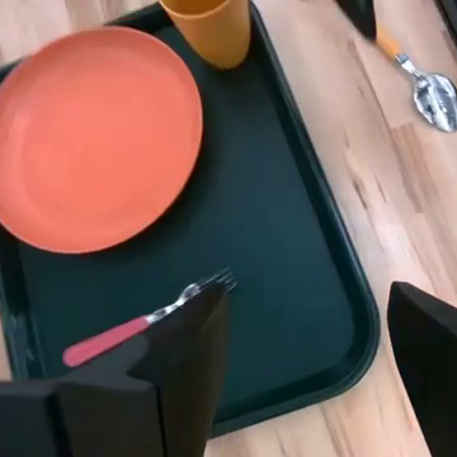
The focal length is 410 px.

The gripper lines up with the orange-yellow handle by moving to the right.
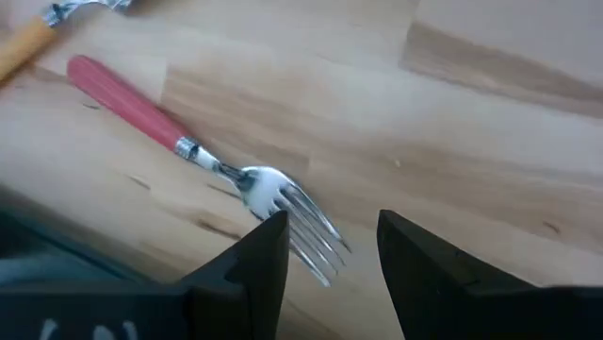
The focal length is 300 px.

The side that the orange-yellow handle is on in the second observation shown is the left.
